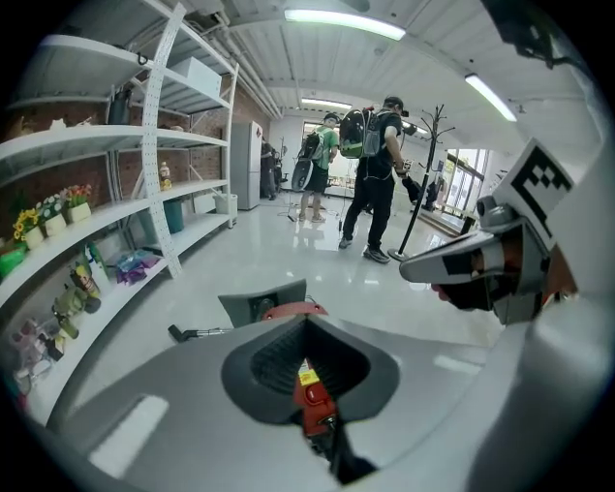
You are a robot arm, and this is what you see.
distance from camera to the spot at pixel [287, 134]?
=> Approximately 4053 mm
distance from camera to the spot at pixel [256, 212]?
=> Approximately 2351 mm
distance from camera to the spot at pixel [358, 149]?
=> Approximately 1008 mm
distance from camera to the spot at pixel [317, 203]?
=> Approximately 2301 mm
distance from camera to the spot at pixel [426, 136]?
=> Approximately 3519 mm
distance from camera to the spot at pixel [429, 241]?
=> Approximately 2172 mm
